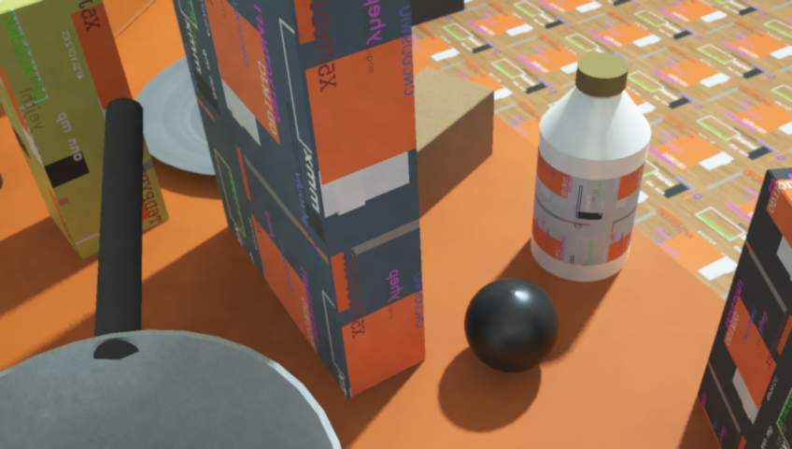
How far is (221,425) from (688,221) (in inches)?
61.87

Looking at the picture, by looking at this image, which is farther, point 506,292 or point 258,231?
point 258,231

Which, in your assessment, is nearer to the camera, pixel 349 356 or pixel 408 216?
pixel 408 216

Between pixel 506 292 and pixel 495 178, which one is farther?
pixel 495 178

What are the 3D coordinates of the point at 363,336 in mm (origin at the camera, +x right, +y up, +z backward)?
(-18, -64, -464)

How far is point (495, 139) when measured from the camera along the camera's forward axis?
0.684m

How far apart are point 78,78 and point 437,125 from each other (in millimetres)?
246

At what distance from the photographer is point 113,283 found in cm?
40.2

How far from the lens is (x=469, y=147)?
63.1 centimetres

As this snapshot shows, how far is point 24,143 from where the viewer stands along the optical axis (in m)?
0.565

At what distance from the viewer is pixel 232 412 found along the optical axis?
0.411m

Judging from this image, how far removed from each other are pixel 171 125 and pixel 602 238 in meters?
0.387

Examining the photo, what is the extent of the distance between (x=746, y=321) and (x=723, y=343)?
3.4 centimetres

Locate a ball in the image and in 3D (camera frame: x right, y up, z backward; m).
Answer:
[511,325], at (0.066, -0.057, -0.462)

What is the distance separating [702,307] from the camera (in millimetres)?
531

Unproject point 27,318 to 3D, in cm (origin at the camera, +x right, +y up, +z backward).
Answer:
(-25.1, -6.4, -55.4)

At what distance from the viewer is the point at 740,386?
418 mm

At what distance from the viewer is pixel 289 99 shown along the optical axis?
370 mm
